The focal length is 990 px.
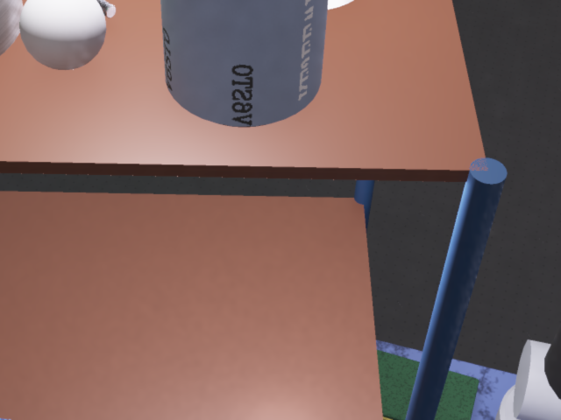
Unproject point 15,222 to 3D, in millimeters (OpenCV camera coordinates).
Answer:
(-205, 10, 758)

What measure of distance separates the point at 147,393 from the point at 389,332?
1.28m

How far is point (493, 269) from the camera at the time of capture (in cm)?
201.9

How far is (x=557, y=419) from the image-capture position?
2.989ft

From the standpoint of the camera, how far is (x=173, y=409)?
2.141 ft

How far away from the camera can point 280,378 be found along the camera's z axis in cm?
67.2

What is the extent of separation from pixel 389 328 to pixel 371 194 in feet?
3.82

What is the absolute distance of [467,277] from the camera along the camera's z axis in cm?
42.0

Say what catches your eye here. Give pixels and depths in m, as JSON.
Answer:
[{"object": "ball", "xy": [62, 31], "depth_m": 0.388}]

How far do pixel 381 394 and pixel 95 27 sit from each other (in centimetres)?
67.7

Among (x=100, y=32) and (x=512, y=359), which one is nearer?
(x=100, y=32)

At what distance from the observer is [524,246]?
2.07 meters

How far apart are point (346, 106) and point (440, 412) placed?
64.3 cm

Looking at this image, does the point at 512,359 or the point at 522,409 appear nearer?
the point at 522,409

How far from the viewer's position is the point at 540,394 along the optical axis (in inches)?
35.58

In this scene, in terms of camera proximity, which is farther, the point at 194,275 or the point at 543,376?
the point at 543,376

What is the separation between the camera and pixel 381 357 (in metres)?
1.03

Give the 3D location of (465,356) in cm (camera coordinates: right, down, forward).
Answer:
(34.8, 27.7, 187.3)
